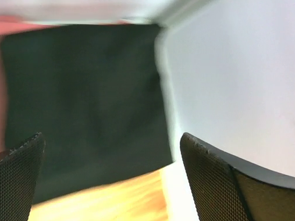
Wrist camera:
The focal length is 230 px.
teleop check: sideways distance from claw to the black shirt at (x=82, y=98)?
Just about 0.042 m left.

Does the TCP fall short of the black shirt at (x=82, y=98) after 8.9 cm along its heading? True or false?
true

